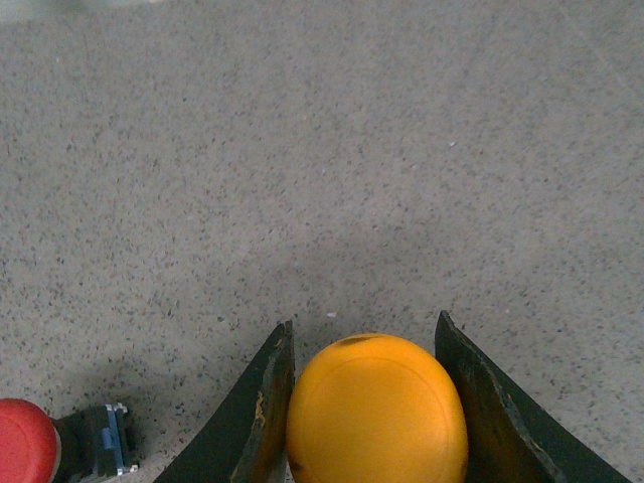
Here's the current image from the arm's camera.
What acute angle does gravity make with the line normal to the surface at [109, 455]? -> 81 degrees
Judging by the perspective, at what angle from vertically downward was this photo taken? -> 28 degrees
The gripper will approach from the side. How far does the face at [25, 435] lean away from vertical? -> 84 degrees
